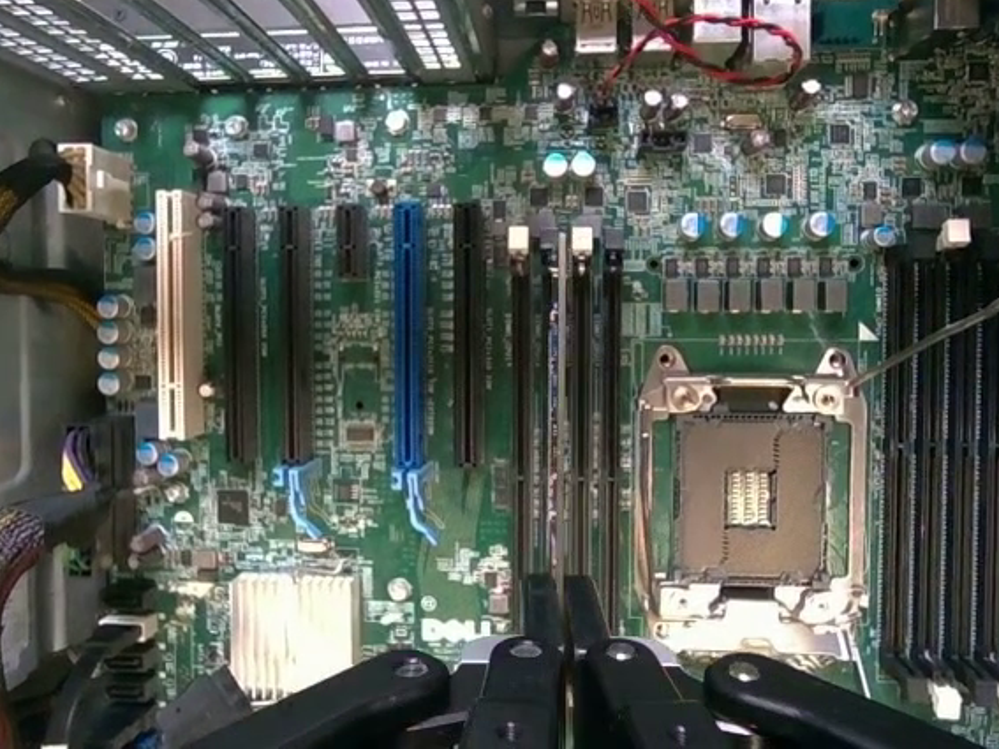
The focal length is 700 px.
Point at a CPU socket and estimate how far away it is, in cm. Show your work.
Location: (751, 494)
Edge pixels: (635, 505), (865, 505)
Apparent size = 865 - 635 = 230 px
Real size ≈ 7.8 cm
Distance = focal length · real size / apparent size = 700 · 7.8 / 230 = 23.7 cm
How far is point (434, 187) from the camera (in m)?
0.243
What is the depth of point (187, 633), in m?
0.255
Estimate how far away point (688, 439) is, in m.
0.237
